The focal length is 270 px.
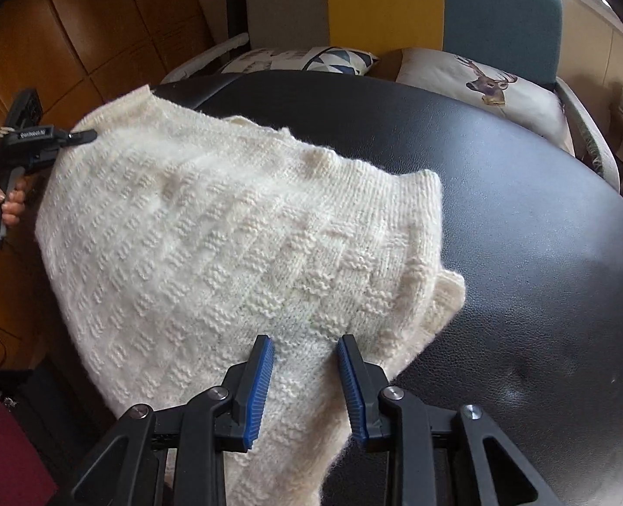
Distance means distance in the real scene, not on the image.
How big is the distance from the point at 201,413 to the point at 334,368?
0.07 metres

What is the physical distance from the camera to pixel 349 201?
173mm

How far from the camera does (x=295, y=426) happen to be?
0.345ft

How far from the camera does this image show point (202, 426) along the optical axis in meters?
0.06

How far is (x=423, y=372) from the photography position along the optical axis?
138 mm

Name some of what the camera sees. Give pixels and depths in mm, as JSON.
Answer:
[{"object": "cream knitted sweater", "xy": [232, 245], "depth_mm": 155}, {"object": "black padded tabletop", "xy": [526, 227], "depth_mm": 174}]

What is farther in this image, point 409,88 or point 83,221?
point 409,88

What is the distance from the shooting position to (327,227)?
6.27 inches

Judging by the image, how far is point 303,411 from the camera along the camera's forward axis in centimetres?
10.8

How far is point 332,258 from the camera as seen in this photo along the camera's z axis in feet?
0.48

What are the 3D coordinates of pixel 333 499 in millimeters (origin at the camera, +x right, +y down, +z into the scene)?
(14, 139, 103)

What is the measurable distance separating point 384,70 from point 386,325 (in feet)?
2.85

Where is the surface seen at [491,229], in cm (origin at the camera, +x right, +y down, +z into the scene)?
(14.4, -2.1, 17.8)

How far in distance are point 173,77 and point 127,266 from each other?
866 millimetres

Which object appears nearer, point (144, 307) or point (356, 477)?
point (356, 477)

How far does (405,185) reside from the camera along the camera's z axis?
0.18 meters

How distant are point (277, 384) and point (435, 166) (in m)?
0.22

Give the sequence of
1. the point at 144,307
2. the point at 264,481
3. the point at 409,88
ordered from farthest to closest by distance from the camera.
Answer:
the point at 409,88
the point at 144,307
the point at 264,481
